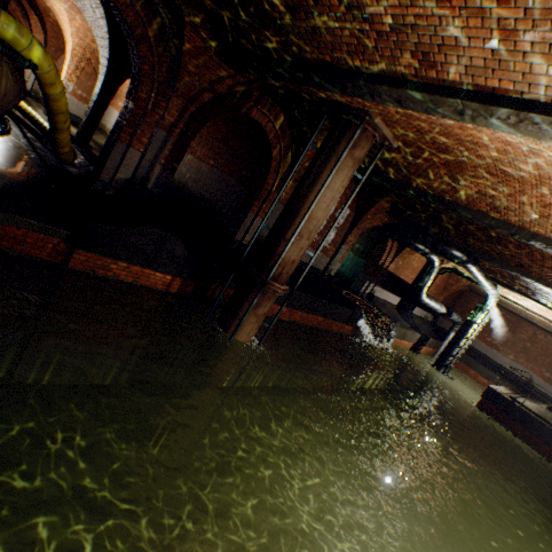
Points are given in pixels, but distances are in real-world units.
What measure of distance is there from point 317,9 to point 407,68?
1.50 m

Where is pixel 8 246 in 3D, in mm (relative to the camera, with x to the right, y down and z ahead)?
(-5103, -555, 6790)

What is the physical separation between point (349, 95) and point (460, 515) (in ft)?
59.3

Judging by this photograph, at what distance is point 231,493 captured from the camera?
10223 mm

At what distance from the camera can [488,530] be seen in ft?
53.0

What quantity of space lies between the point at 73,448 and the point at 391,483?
1316cm

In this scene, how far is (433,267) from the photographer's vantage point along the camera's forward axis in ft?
60.7

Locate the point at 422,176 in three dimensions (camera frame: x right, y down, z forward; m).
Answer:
(3.64, -2.48, 9.33)

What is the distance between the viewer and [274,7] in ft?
18.6

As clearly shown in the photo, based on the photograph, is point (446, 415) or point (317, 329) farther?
point (446, 415)

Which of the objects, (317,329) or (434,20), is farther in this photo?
(317,329)

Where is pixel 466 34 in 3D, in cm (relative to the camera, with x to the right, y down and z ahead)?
(199, -253, 392)

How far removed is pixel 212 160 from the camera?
1604 centimetres

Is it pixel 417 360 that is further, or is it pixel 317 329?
pixel 417 360

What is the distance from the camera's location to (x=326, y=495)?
1266cm

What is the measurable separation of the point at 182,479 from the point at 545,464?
16.5 meters

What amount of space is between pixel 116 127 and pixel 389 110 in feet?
22.0

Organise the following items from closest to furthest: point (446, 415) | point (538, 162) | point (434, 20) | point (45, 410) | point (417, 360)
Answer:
1. point (434, 20)
2. point (538, 162)
3. point (45, 410)
4. point (417, 360)
5. point (446, 415)

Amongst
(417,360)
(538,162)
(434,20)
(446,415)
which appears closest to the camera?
(434,20)

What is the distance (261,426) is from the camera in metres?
13.4

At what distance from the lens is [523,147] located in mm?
5589

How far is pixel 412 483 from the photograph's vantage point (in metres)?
16.8

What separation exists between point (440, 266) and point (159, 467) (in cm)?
1985
